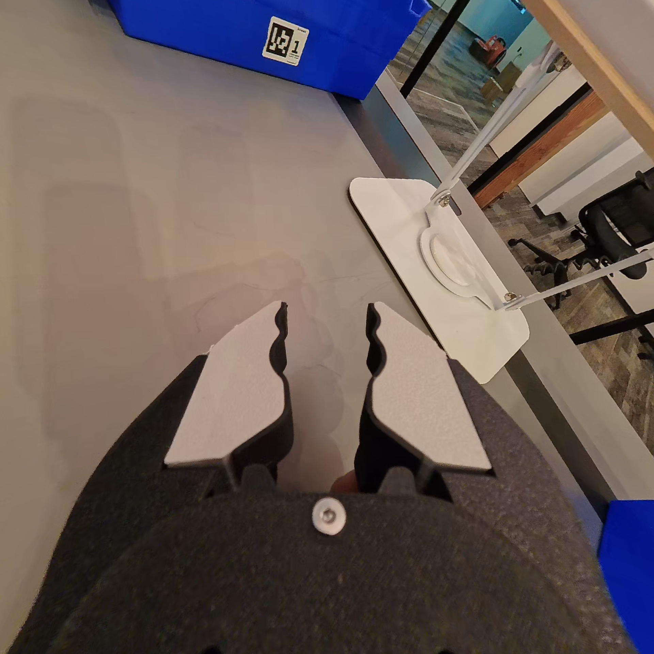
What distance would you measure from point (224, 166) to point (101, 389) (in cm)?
16.9

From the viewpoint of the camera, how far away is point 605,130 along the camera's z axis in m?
2.567

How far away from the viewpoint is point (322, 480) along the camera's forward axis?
5.70 inches

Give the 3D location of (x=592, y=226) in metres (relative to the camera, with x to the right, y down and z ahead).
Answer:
(1.783, -0.676, 1.843)

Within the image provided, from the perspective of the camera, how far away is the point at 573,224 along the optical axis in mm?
3303

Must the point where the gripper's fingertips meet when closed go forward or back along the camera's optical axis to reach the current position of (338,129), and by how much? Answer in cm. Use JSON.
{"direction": "forward", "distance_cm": 16.1}

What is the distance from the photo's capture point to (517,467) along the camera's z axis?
0.200ft

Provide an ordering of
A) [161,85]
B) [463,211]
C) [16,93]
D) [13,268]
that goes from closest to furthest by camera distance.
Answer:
1. [13,268]
2. [16,93]
3. [161,85]
4. [463,211]

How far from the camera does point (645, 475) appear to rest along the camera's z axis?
1.026ft

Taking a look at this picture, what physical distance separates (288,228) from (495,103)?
6.117 m

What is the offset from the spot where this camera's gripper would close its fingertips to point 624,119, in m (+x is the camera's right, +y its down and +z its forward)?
(0.163, -0.104, 0.008)

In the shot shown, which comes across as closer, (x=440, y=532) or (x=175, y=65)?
(x=440, y=532)

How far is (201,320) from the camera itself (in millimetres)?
149

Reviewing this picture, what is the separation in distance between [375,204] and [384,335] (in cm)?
21.0

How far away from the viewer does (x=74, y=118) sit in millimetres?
161

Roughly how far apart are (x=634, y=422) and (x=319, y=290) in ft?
10.348

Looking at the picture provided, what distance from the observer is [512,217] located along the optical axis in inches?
105.77

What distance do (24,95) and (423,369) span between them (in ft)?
0.829

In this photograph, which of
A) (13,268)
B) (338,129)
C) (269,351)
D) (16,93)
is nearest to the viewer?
(269,351)

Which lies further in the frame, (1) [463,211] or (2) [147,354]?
(1) [463,211]

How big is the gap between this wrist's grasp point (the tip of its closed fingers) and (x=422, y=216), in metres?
0.223

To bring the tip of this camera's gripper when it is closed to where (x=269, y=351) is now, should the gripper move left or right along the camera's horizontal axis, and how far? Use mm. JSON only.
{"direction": "left", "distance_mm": 20}

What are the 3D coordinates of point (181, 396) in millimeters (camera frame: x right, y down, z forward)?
(-40, 19, 76)

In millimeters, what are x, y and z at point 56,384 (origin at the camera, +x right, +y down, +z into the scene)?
(-109, 23, 111)

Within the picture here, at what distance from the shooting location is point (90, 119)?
165mm

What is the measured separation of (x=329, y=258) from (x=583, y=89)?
1.803m
